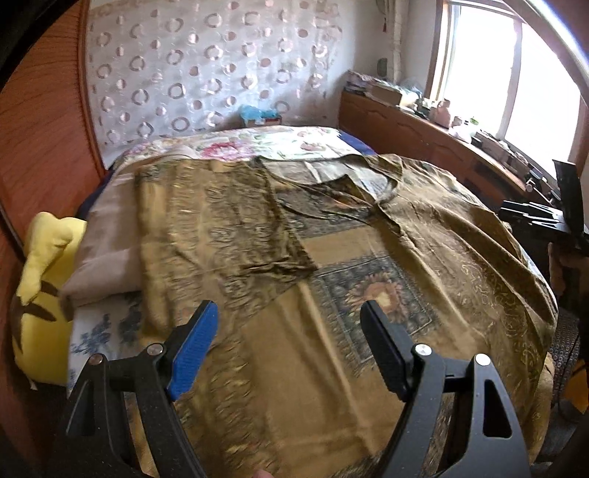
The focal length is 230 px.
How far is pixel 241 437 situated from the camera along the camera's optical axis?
95mm

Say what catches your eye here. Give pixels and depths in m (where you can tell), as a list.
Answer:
- thin olive-gold patterned garment (236, 228): 0.214 m
- cluttered wooden shelf (442, 125): 1.228 m
- gold patterned cover (320, 386): 0.123 m
- beige folded blanket (107, 250): 0.155 m
- yellow plush toy (41, 279)
- wooden headboard (37, 147)

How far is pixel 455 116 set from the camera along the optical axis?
1.122 metres

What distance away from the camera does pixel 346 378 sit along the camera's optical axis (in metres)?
0.128

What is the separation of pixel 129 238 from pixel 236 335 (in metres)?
0.126

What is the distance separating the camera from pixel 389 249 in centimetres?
21.9

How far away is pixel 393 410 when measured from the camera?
0.109m

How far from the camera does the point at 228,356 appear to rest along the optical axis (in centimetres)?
13.2

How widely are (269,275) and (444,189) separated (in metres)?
0.354

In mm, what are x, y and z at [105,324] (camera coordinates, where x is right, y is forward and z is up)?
(-146, 131, -60)

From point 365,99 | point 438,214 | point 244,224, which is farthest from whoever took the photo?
point 365,99

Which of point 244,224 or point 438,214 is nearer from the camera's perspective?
point 244,224

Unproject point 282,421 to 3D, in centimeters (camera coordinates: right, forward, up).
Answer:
(-0.4, 10.5, -10.1)

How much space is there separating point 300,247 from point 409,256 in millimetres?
114

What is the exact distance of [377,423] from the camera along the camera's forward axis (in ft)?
0.340

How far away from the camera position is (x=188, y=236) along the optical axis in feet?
0.590

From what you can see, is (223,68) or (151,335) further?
(223,68)

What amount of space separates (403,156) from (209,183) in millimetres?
1627
